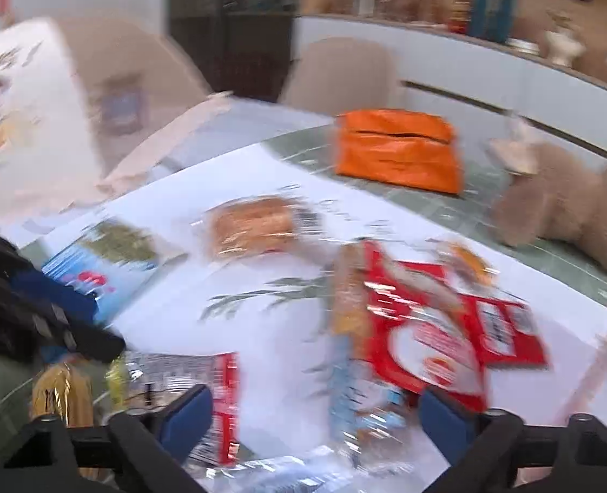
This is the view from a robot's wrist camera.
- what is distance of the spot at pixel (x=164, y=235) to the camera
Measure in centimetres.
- 34.7cm.
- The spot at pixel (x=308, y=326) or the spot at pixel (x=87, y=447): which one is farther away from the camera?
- The spot at pixel (x=308, y=326).
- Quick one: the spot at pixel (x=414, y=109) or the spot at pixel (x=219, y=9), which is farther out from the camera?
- The spot at pixel (x=219, y=9).
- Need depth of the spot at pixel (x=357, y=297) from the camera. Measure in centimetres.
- 24.5cm.
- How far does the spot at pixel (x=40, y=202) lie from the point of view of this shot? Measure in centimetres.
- 38.9cm.
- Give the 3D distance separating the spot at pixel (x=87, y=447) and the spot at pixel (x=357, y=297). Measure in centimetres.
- 19.4cm.
